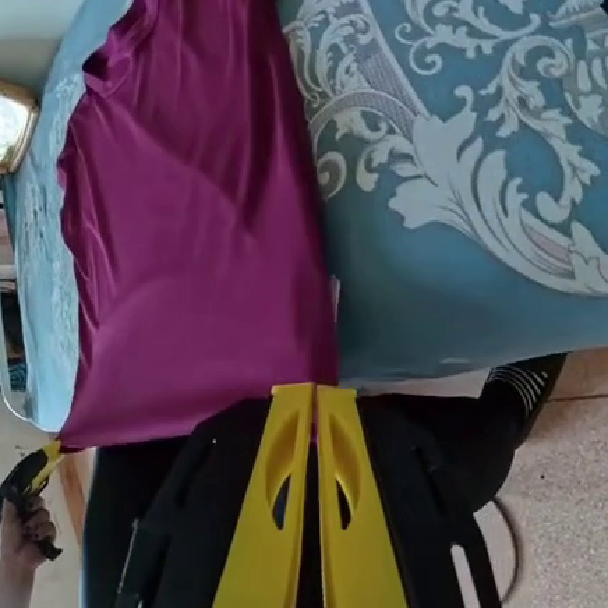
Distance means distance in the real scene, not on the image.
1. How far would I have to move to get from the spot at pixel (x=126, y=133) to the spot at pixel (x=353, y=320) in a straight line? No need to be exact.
0.61 meters
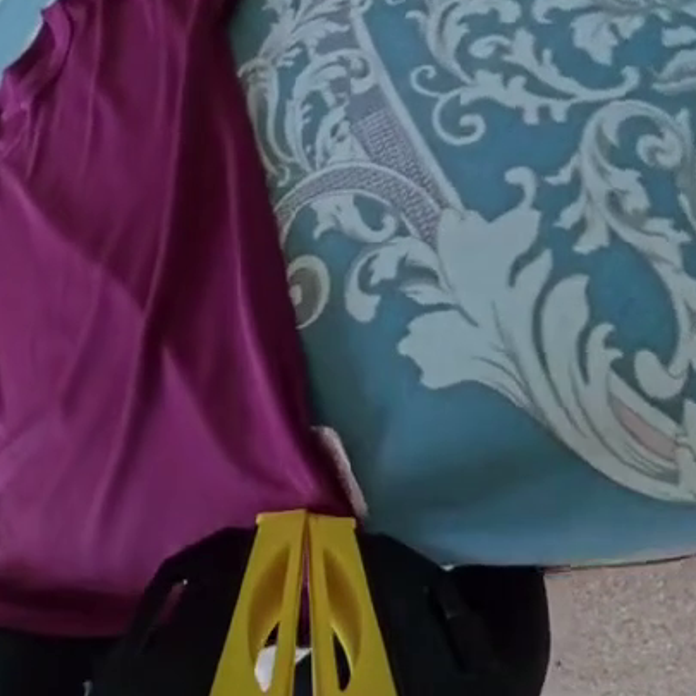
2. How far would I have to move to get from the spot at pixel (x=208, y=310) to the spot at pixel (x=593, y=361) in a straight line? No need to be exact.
0.24 meters
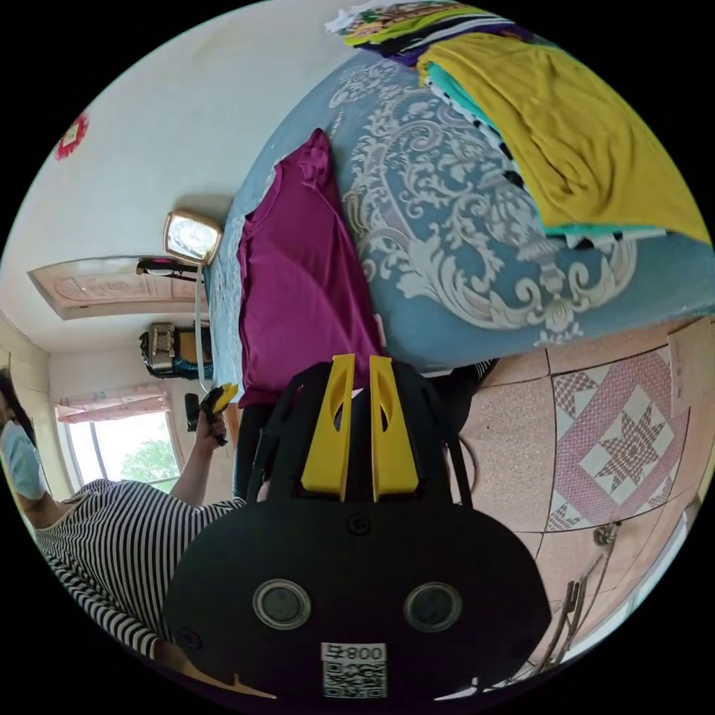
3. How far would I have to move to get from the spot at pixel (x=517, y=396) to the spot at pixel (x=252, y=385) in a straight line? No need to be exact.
1.17 meters
